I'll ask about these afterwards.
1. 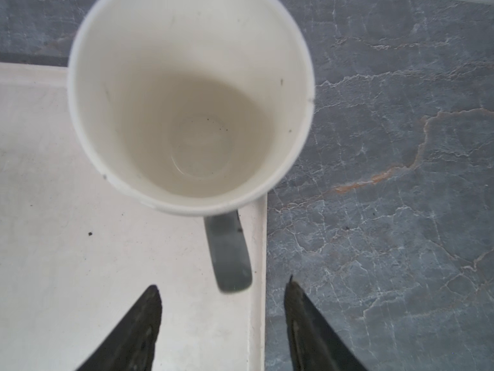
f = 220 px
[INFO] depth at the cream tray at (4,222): 0.158 m
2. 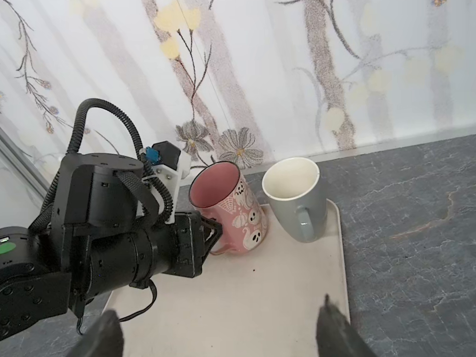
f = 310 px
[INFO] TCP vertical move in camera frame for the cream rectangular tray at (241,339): down
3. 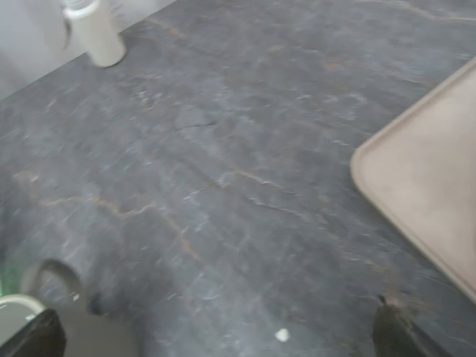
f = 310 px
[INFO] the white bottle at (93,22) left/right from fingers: left: 0.158 m
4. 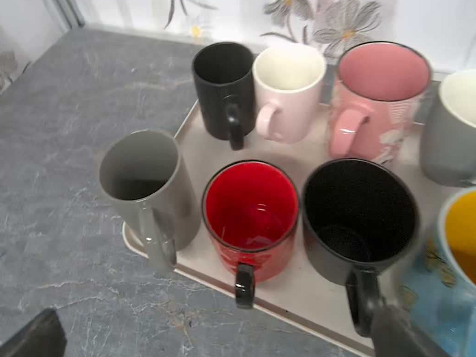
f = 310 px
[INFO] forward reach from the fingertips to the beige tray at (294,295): 0.155 m
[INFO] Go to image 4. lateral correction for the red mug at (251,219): right: 0.042 m
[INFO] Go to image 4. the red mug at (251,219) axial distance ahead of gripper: 0.217 m
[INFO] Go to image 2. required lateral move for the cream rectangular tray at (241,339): right
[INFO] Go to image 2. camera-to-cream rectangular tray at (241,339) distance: 0.400 m
